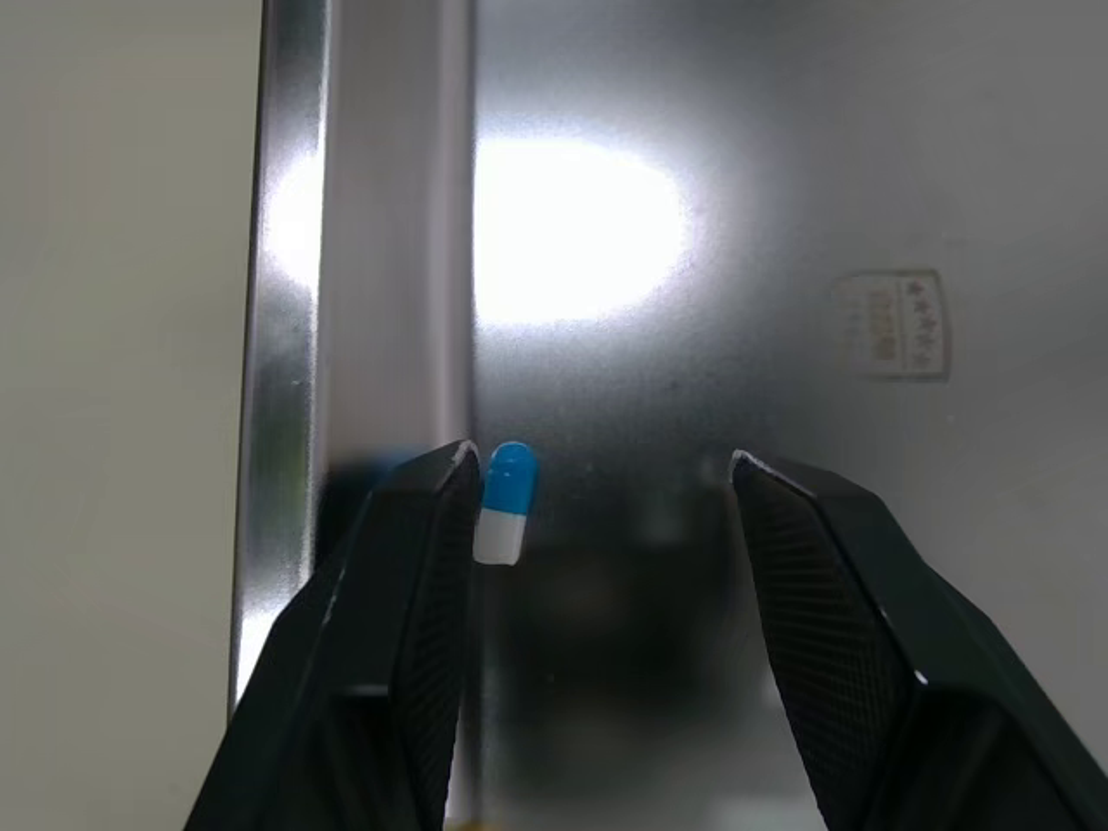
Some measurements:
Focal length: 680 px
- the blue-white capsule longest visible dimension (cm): 2.0
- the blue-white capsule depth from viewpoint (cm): 10.9
